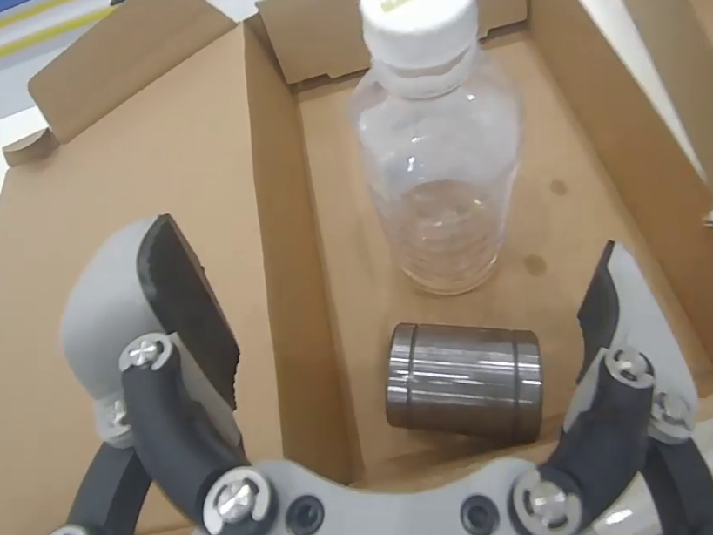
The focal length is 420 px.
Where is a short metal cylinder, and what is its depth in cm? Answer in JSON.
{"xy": [462, 384], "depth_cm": 18.6}
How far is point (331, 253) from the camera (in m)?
0.279
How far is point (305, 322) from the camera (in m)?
0.228
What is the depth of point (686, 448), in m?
0.079
